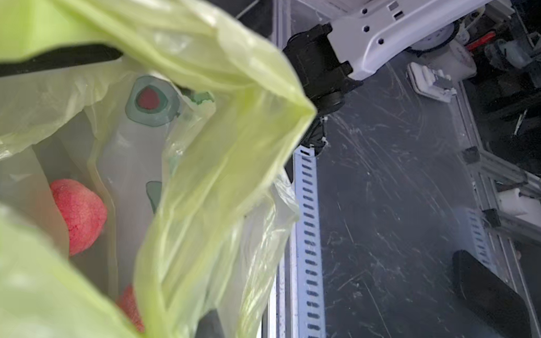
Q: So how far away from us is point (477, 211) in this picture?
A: About 30.5 inches.
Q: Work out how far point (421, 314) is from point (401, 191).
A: About 6.5 inches.
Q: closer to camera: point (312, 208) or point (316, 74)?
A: Point (316, 74).
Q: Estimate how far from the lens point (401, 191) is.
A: About 25.8 inches.
